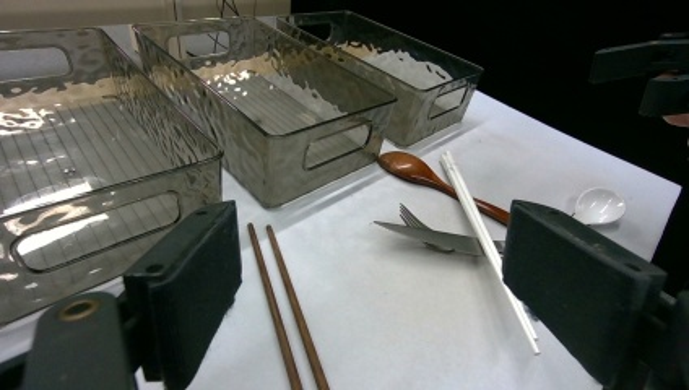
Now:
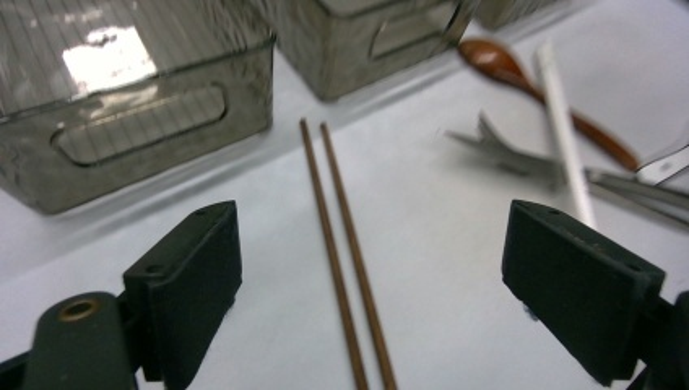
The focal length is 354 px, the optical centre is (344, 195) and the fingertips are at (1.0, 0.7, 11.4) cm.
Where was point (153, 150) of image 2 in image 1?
[106, 256]
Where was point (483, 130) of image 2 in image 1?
[405, 218]
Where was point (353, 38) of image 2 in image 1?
[288, 153]
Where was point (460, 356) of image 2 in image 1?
out of view
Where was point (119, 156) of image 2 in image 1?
[72, 262]
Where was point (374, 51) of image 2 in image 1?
[307, 163]
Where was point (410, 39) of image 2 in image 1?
[337, 154]
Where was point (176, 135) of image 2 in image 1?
[128, 240]
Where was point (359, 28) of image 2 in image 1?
[292, 145]
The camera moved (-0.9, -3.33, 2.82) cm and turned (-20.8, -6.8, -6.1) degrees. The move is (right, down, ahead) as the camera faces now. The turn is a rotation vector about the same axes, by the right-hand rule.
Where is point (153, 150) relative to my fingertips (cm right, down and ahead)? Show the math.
Same point in image 1: (106, 256)
Lens distortion: small
With the camera's turn undone = (106, 256) rotated by (20.8, 6.8, 6.1) degrees = (162, 104)
Shift in y = 104 - 150 = -46 px
Pixels from centre = 104 - 195 = -91 px
Depth = (focal length × move down - pixels from centre × move ahead) / shift = (354 × (-3.33) - (-91) × 2.82) / (-46) = (-1178.82 - (-256.62)) / (-46) = -922.2 / (-46) = 20.0 cm
Right of the camera = (x - centre x) × depth / focal length = (153 - 344) × 20.0 / 354 = -10.8 cm
Down from the camera = (y - centre y) × depth / focal length = (150 - 195) × 20.0 / 354 = -2.5 cm
Offset = (right, down, depth) - fingertips = (-10.8, -2.5, 20.0) - (1.0, 0.7, 11.4) = (-11.8, -3.2, 8.6) cm
Would closing now pinch that exact spot? no
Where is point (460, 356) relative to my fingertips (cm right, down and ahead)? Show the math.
Same point in image 1: out of view, so can't triangulate
Depth ≈ 20.2 cm
Right of the camera = (x - centre x) × depth / focal length = (460 - 344) × 20.2 / 354 = 6.6 cm
Down from the camera = (y - centre y) × depth / focal length = (356 - 195) × 20.2 / 354 = 9.2 cm
Offset = (right, down, depth) - fingertips = (6.6, 9.2, 20.2) - (1.0, 0.7, 11.4) = (5.6, 8.5, 8.8) cm
Would closing now pinch that exact spot? no
